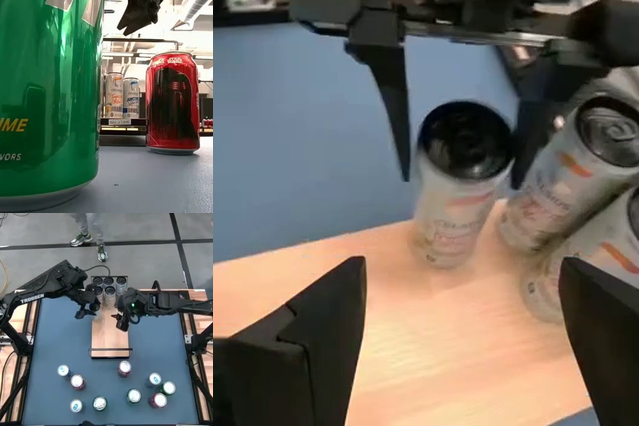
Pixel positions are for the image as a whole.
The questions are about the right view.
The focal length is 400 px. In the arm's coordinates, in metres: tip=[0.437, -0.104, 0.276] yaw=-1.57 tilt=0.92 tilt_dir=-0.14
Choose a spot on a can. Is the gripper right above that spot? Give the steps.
Can: at (456, 196)
Going straight down, the gripper lands at: (393, 382)
Gap right in the image ≈ 0.019 m
Gap up in the image ≈ 0.080 m
Image right, in the arm's axes = (cos(yaw), sin(yaw)) = (cos(-1.57), sin(-1.57)) = (0.001, -1.000)
Image up, in the arm's axes = (-sin(yaw), cos(yaw)) = (1.000, 0.001)
Move = gap right × image right + gap up × image up = 0.019 × (0.001, -1.000) + 0.080 × (1.000, 0.001) = (0.080, -0.019) m
Goal = tip + move = (0.437, -0.104) + (0.080, -0.019) = (0.517, -0.123) m
Distance to move = √(0.080² + (-0.019)²) = 0.082 m
Lined up (within 0.02 m)? 0.082 ≥ 0.02, so no
